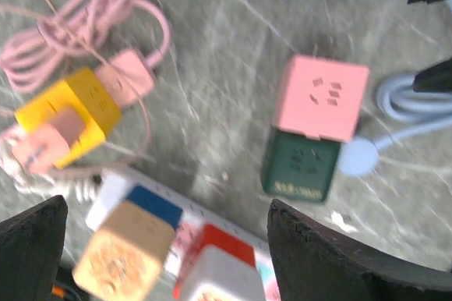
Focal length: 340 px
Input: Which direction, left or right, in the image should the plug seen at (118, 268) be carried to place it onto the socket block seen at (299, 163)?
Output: right
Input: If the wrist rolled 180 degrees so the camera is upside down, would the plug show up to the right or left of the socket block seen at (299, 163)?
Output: right
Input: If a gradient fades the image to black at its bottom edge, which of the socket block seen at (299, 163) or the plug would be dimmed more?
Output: the plug
